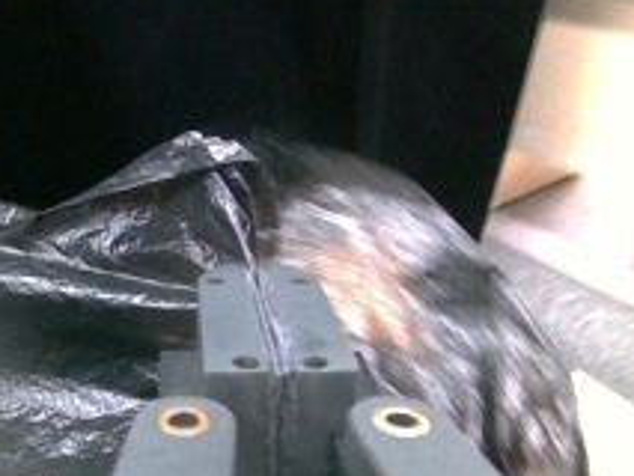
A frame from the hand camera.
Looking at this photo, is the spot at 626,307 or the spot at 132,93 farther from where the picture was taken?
The spot at 626,307 lies farther out.

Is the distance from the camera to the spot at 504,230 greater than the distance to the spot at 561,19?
Yep.

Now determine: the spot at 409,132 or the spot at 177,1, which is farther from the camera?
Probably the spot at 409,132.

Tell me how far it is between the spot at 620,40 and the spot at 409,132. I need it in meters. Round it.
Roughly 0.5 meters in a straight line.

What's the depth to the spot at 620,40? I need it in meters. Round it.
1.6 meters, roughly.

